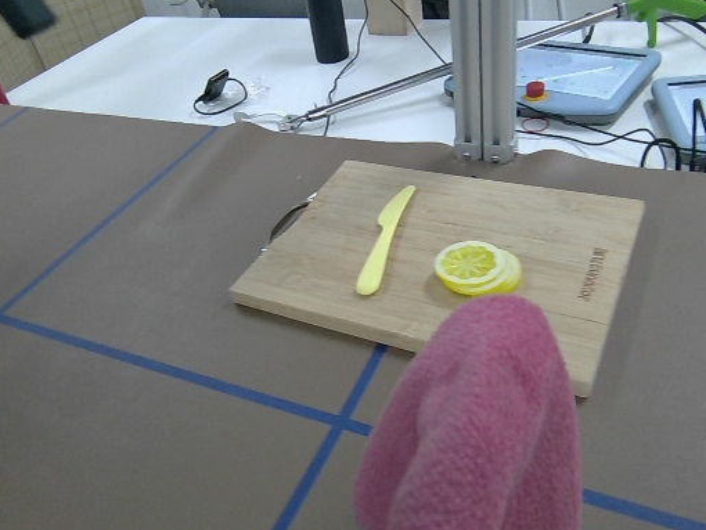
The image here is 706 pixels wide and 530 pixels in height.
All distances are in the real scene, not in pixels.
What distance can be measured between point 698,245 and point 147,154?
2.253 feet

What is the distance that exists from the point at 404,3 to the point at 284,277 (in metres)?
0.909

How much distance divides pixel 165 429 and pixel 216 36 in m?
1.260

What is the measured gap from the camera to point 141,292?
2.127ft

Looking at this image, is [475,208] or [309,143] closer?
[475,208]

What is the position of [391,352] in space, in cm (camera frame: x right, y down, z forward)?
(3.2, 7.2, 53.1)

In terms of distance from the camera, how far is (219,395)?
526 mm

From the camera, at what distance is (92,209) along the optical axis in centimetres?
79.3

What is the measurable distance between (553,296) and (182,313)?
0.340 meters

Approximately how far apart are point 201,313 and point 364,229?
0.179m

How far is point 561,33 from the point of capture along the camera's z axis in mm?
1154

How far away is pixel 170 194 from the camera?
789 millimetres

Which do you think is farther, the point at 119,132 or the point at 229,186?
the point at 119,132

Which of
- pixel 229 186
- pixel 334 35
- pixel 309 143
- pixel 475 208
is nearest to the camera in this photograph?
pixel 475 208

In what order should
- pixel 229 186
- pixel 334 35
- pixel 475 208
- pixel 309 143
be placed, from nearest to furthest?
pixel 475 208 → pixel 229 186 → pixel 309 143 → pixel 334 35

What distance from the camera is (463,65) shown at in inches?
26.30

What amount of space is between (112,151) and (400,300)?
1.818 ft

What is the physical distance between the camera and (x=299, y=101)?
119.4 centimetres

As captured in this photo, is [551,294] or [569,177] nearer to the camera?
[551,294]

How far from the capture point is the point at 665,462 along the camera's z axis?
0.417 metres

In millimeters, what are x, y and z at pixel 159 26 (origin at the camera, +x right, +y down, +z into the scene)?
(-505, -623, 1678)

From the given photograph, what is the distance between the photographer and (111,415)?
52.7 centimetres

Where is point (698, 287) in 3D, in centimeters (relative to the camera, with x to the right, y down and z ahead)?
(28.9, 1.9, 53.1)
